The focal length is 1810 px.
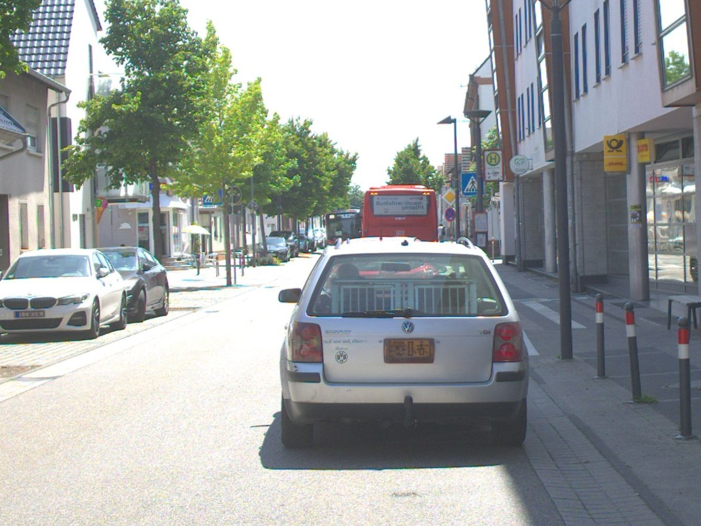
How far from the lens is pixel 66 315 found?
2832cm

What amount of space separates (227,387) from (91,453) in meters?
4.98

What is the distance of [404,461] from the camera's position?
11.9 metres

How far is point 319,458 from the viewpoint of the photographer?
40.0 feet

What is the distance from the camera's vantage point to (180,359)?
2231 centimetres

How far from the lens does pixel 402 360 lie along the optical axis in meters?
11.7

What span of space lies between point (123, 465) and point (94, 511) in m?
2.15

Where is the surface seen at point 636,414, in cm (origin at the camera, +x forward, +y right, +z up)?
(1453, 230, -121)

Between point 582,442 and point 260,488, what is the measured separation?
3.05 metres

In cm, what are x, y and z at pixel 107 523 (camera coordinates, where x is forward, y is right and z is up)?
(959, -128, -136)

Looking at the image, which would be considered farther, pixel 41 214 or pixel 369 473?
pixel 41 214

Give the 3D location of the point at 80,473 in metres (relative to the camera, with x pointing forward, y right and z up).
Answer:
(11.85, -1.75, -1.36)

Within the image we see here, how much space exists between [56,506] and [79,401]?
689cm

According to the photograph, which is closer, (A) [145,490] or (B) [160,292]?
(A) [145,490]

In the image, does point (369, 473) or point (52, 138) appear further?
point (52, 138)

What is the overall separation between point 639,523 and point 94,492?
345 cm

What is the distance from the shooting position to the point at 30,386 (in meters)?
19.8

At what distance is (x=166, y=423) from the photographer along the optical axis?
583 inches

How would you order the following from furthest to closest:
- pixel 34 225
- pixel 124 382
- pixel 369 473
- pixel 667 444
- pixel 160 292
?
pixel 34 225 > pixel 160 292 > pixel 124 382 > pixel 667 444 > pixel 369 473

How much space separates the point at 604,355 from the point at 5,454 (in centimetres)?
916

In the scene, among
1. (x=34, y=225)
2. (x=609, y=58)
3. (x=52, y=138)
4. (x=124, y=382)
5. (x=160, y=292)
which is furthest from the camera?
(x=52, y=138)

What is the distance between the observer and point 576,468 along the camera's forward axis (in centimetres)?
1162

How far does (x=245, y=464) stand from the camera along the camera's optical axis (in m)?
11.9
